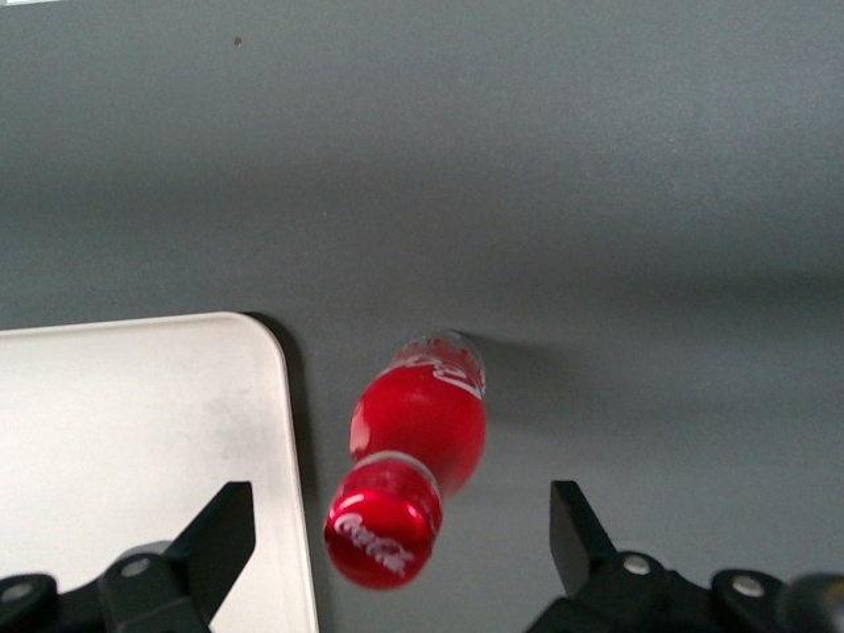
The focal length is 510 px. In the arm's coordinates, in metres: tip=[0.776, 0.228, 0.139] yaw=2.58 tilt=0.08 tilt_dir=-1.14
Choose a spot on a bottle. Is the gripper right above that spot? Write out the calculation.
Bottle: at (420, 426)
Going straight down, the gripper lands at: (396, 491)
Offset right in the picture ≈ 0.008 m
Offset up in the picture ≈ 0.019 m
Picture right, in the arm's axes = (cos(yaw), sin(yaw)) = (cos(2.58), sin(2.58)) = (-0.846, 0.533)
Picture up, in the arm's axes = (-sin(yaw), cos(yaw)) = (-0.533, -0.846)
Move = offset right × picture right + offset up × picture up = 0.008 × (-0.846, 0.533) + 0.019 × (-0.533, -0.846) = (-0.017, -0.012) m
Goal = tip + move = (0.776, 0.228) + (-0.017, -0.012) = (0.759, 0.216) m
Distance to move = √((-0.017)² + (-0.012)²) = 0.021 m
Lined up (within 0.02 m)? 0.021 ≥ 0.02, so no
